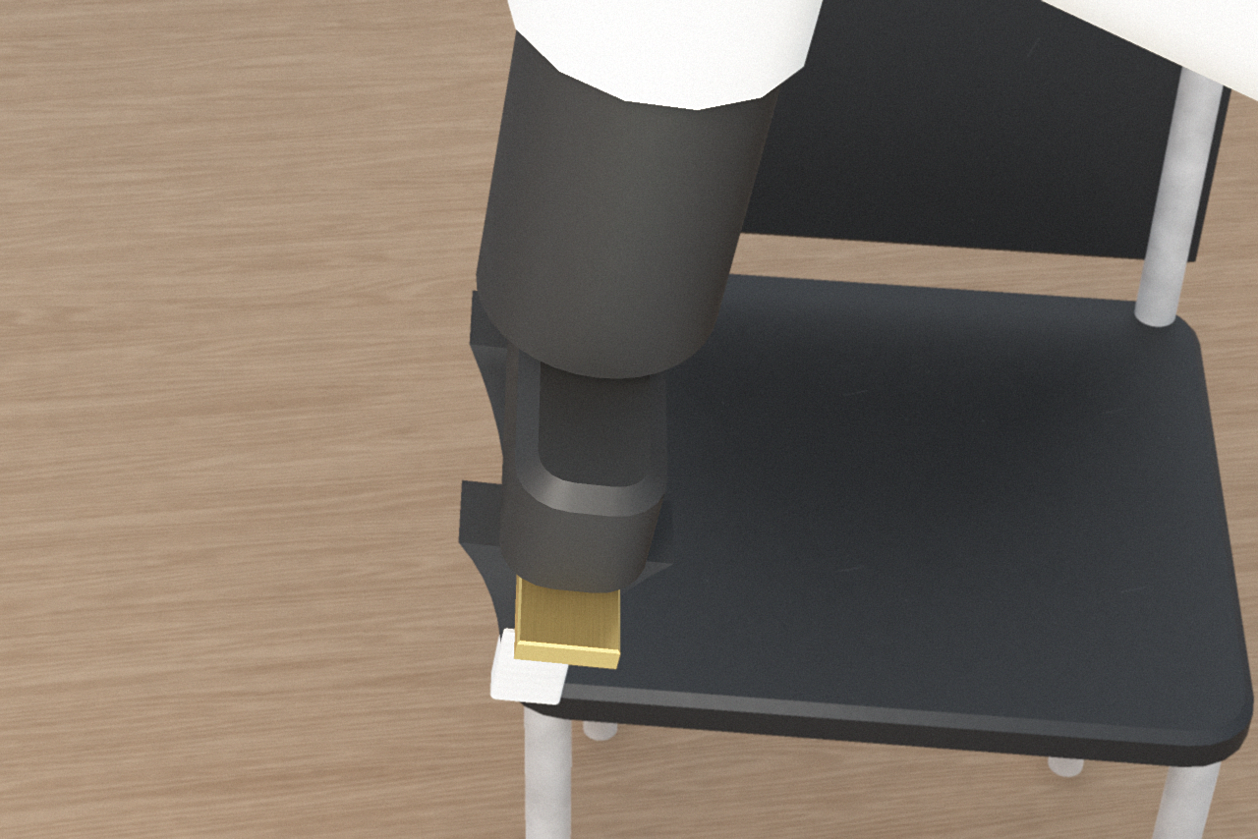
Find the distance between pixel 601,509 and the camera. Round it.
0.5 m from the camera.
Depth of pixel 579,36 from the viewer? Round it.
That's 0.4 m.
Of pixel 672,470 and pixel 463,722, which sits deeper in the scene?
That's pixel 463,722.
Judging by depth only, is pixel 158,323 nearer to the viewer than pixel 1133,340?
Nope.
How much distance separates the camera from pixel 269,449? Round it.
Roughly 2.3 m from the viewpoint.
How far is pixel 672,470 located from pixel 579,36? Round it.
approx 1.1 m
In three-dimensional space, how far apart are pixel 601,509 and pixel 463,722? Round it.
It comes to 1.6 m.
